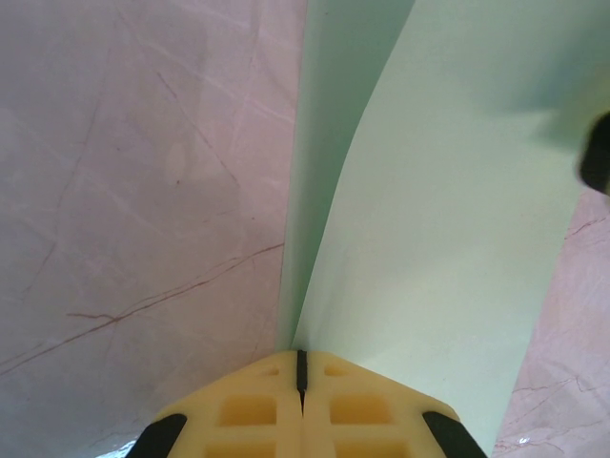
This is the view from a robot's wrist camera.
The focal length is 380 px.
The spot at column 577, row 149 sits 112 mm from the camera.
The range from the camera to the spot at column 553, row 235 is 122 mm.
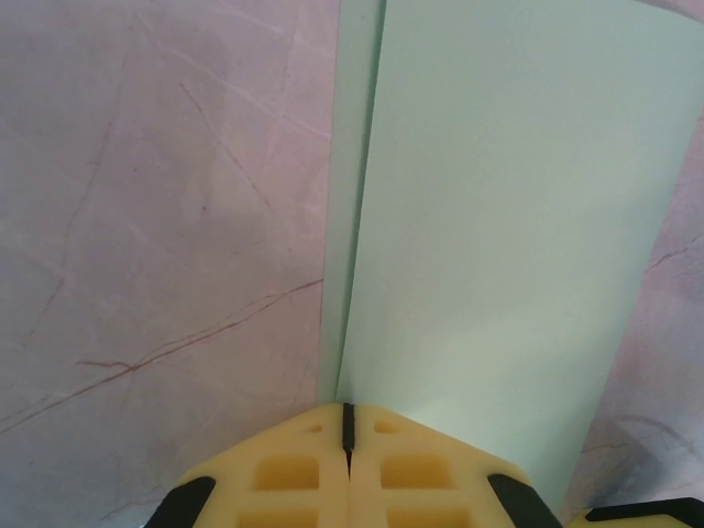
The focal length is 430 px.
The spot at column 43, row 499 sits 70 mm from the camera.
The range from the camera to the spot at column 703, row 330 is 159 mm.
